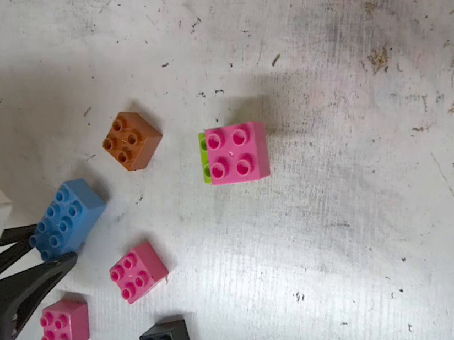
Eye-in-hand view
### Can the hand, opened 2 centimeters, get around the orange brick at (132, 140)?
no

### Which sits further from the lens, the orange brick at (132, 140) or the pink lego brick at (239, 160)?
the orange brick

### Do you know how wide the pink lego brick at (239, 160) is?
3.5 centimeters

